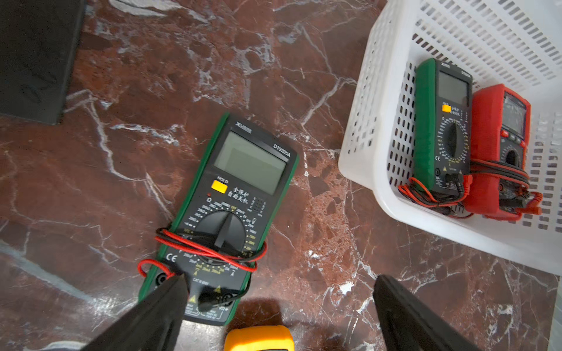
After flipping this image so top swaps with bottom, is the white perforated basket near (496, 38) on the left or right?
Right.
The arm must reach the orange multimeter near (260, 338), starting from the green multimeter near (443, 83); which direction across the image is that, left or right?
Left.
Want the green multimeter near (443, 83) closer to the image centre? Push it from which side, left or right?
Right.
